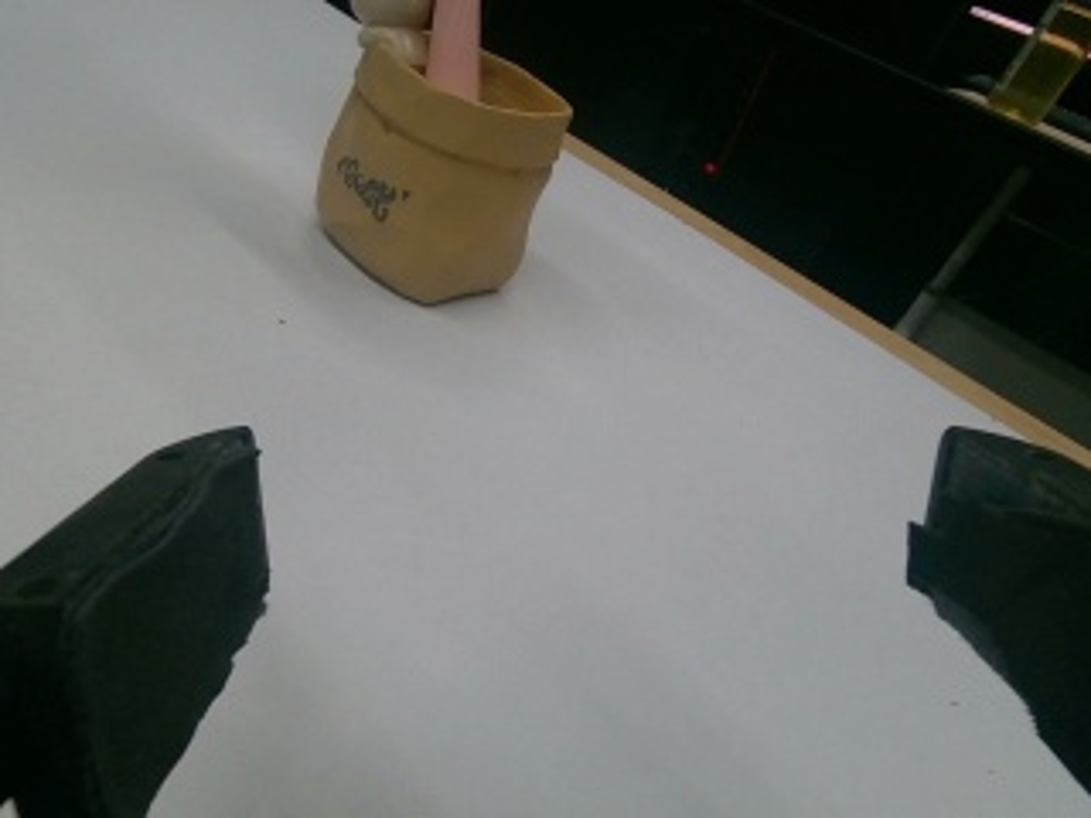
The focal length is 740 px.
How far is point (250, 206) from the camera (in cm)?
29.6
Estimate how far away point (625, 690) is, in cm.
17.1
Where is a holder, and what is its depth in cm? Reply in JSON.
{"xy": [441, 172], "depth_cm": 24.8}
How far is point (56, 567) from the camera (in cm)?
6.2
